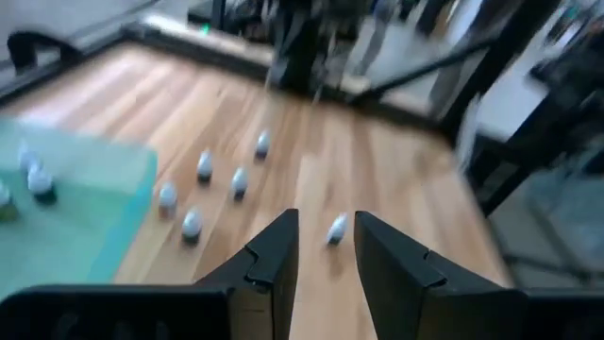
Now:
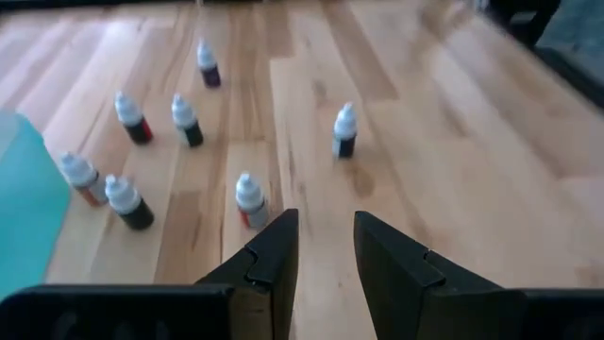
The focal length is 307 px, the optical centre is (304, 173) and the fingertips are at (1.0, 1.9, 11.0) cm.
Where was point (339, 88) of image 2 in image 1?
[343, 196]
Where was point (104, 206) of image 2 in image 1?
[169, 222]
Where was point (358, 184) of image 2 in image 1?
[333, 270]
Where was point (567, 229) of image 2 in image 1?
out of view
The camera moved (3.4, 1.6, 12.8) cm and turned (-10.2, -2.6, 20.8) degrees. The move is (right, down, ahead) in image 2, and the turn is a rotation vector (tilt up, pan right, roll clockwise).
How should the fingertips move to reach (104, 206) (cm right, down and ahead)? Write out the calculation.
Same point in image 1: (169, 222)
Lens distortion: small
With the camera's turn undone = (169, 222) rotated by (10.2, 2.6, -20.8) degrees = (204, 208)
Disparity in x = 204 - 104 = 100 px
Pixels from centre = 204 - 304 = -100 px
Depth = (focal length · move right - pixels from centre · move ahead) / disparity = (307 · 3.4 - (-100) · 12.8) / 100 = (1043.8 - (-1280)) / 100 = 2323.8 / 100 = 23.2 cm
Right of the camera ≈ -15.3 cm
Down from the camera ≈ 2.5 cm
From the fingertips = (right, down, depth) - fingertips = (-15.3, 2.5, 23.2) - (1.0, 1.9, 11.0) = (-16.3, 0.6, 12.2) cm
Would closing now pinch that exact spot? no
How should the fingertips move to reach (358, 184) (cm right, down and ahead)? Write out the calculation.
Same point in image 1: (333, 270)
Lens distortion: small, but the point shifts too little to triangulate reliably
Depth by eye ≈ 24.5 cm
Right of the camera = (x - centre x) · depth / focal length = (358 - 304) · 24.5 / 307 = 4.3 cm
Down from the camera = (y - centre y) · depth / focal length = (184 - 173) · 24.5 / 307 = 0.9 cm
From the fingertips = (right, down, depth) - fingertips = (4.3, 0.9, 24.5) - (1.0, 1.9, 11.0) = (3.3, -1.0, 13.5) cm
Would closing now pinch that exact spot? no
